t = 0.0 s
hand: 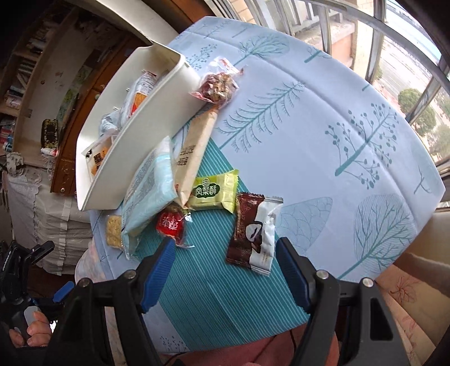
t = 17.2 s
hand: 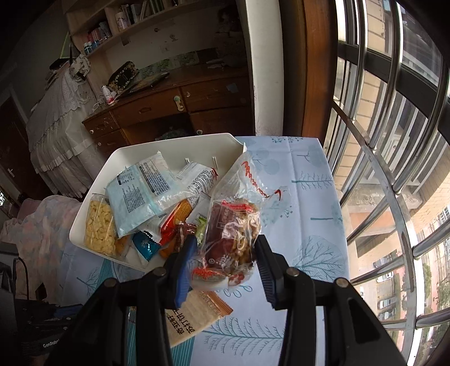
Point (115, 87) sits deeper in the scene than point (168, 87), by 215 mm.
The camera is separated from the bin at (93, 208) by 231 mm.
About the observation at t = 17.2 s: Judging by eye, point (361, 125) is 296 mm from the camera.
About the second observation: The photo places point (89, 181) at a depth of 1234 mm.
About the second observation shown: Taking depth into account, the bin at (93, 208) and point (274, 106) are 607 mm apart.
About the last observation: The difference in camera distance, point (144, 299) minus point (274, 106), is -482 mm.
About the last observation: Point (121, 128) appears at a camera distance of 916 mm.
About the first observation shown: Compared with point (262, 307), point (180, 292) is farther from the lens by 52 mm.
